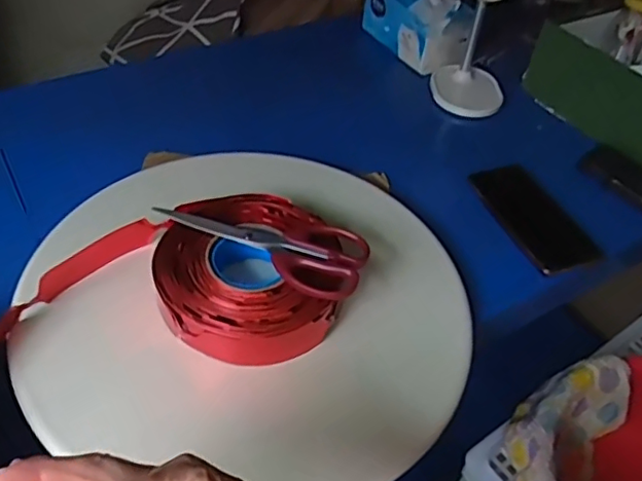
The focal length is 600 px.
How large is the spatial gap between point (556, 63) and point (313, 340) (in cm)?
61.8

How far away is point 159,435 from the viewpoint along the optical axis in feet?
1.53

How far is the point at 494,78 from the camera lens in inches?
35.90

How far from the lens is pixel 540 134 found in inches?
32.74

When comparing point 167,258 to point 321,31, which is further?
point 321,31

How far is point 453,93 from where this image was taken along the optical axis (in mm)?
890

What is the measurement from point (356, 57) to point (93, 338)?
736 millimetres

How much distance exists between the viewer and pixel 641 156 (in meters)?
0.81

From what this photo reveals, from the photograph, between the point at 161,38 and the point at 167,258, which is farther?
the point at 161,38

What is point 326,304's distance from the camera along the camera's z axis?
1.674ft

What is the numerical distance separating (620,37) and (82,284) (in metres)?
0.86

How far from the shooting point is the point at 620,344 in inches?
34.86

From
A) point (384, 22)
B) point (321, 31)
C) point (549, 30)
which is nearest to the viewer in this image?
point (549, 30)

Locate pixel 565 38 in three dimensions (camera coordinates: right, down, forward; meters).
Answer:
(0.339, -0.281, 0.850)

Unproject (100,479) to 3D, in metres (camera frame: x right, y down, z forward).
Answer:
(-0.104, 0.113, 0.281)

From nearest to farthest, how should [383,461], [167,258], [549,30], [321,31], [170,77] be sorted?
1. [383,461]
2. [167,258]
3. [549,30]
4. [321,31]
5. [170,77]

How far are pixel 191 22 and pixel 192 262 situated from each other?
3.353 feet

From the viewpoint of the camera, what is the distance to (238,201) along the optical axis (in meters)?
0.59

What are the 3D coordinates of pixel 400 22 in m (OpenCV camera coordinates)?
(0.122, -0.335, 0.930)

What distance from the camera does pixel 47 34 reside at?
146.8cm

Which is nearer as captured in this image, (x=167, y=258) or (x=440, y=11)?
(x=167, y=258)

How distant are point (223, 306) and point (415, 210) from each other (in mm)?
269

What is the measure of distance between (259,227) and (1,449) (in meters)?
0.27
